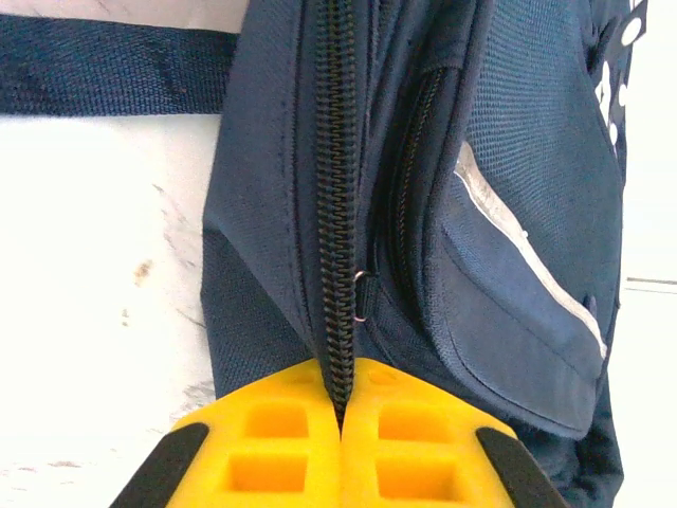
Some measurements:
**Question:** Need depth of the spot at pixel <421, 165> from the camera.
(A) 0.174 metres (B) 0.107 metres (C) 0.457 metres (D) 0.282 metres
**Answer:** (B) 0.107 metres

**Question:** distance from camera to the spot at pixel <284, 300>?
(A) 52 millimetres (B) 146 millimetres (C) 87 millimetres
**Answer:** (C) 87 millimetres

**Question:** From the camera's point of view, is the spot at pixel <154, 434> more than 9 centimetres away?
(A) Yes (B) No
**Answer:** (A) Yes

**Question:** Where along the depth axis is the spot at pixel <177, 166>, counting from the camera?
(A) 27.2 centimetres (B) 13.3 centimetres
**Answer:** (B) 13.3 centimetres

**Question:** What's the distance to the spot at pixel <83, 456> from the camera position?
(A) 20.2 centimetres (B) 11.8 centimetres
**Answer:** (B) 11.8 centimetres

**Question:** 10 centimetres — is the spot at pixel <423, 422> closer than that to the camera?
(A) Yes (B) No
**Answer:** (A) Yes

